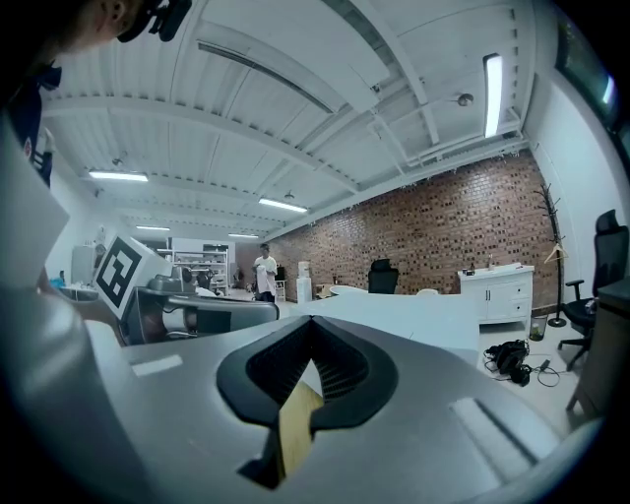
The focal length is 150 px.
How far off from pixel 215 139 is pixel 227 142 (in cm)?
19.5

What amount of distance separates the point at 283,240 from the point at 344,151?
3.812 meters

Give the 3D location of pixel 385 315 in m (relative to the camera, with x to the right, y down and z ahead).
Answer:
(0.146, 0.141, 0.281)

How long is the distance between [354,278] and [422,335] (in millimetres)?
3115

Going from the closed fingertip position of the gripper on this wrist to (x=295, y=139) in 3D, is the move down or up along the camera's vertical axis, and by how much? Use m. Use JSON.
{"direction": "up", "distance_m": 1.669}

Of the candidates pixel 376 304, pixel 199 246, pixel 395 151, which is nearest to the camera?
pixel 376 304

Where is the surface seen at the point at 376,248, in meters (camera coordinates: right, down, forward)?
(1.205, -0.003, 2.827)

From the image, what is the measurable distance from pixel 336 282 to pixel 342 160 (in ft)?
8.619

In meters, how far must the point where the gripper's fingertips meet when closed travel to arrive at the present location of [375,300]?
0.380

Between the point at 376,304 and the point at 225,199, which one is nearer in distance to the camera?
the point at 376,304

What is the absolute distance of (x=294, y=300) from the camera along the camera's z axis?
4.734 metres

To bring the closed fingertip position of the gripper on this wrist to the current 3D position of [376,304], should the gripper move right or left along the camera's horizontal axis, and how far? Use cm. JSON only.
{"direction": "right", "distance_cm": 17.3}

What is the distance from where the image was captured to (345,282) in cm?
333.8

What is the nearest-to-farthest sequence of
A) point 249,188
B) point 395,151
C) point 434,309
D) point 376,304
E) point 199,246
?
point 434,309 < point 376,304 < point 395,151 < point 249,188 < point 199,246

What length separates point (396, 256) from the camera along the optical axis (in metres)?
2.536

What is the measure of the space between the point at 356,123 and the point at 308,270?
3.549 meters

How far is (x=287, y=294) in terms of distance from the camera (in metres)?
5.035

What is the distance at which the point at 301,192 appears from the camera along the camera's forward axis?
3.471m

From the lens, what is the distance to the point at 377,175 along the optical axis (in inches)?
112.07

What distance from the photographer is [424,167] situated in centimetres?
208.2

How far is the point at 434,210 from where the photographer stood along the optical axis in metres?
2.058

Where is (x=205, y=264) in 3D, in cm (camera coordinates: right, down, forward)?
(-383.9, 54.3, 446.5)

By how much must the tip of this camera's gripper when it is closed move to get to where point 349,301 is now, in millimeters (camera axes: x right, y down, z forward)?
(114, 114, 340)

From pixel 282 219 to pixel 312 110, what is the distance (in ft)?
12.552

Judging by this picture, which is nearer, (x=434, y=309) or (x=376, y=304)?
(x=434, y=309)

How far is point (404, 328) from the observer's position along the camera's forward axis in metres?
0.205
